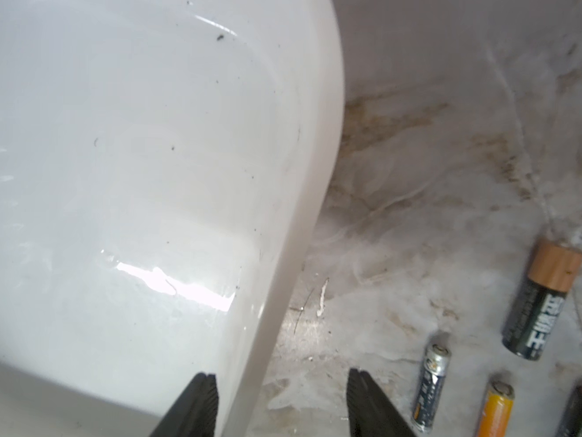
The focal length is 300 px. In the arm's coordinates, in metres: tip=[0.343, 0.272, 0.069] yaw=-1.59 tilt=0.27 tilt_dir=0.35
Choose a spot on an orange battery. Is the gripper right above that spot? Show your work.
Orange battery: pixel (499, 393)
Spot straight below the gripper: (295, 305)
Gap right in the picture ≈ 0.098 m
Gap up in the picture ≈ -0.035 m
Picture right, in the arm's axes = (cos(yaw), sin(yaw)) = (cos(-1.59), sin(-1.59)) = (-0.019, -1.000)
Picture up, in the arm's axes = (-sin(yaw), cos(yaw)) = (1.000, -0.019)
Move = gap right · picture right + gap up · picture up = 0.098 · (-0.019, -1.000) + (-0.035) · (1.000, -0.019) = (-0.037, -0.097) m
Target = tip + move = (0.343, 0.272) + (-0.037, -0.097) = (0.306, 0.175) m
Length of the move = √((-0.037)² + (-0.097)²) = 0.104 m
Lined up (within 0.02 m)? 0.104 ≥ 0.02, so no
